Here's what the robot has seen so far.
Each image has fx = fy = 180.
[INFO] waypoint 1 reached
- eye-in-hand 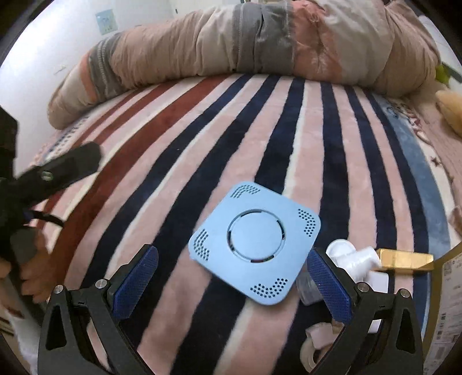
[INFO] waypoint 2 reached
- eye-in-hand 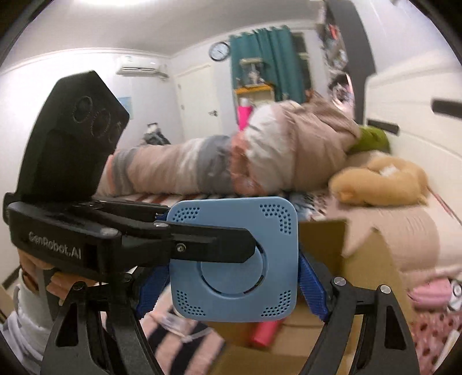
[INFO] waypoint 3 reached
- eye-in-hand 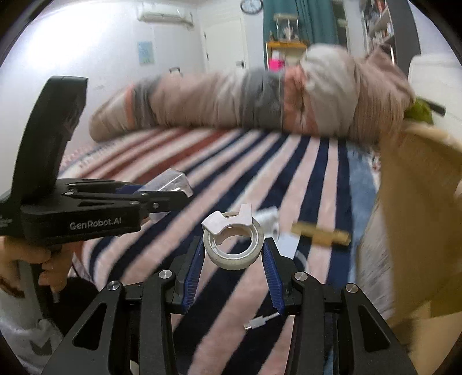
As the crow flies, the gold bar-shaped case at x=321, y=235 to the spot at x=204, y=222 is 17.9 cm.
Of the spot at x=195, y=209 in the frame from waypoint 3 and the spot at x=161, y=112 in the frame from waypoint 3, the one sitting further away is the spot at x=161, y=112 in the frame from waypoint 3.
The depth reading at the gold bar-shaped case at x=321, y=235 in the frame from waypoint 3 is 22.5 cm.
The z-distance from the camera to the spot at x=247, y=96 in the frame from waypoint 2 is 257.2 cm.
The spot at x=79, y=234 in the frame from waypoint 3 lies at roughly 7.2 cm from the camera.
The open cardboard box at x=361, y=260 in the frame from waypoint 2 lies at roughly 18.0 cm from the camera.
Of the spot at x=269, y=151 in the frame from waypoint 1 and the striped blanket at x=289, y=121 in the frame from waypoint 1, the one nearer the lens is the spot at x=269, y=151 in the frame from waypoint 1.
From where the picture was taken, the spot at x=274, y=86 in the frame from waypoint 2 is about 237.6 cm away.
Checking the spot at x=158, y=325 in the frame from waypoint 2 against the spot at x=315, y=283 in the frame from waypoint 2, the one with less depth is the spot at x=315, y=283 in the frame from waypoint 2.
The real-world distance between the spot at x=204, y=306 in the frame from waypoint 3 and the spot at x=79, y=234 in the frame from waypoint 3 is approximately 15.7 cm.
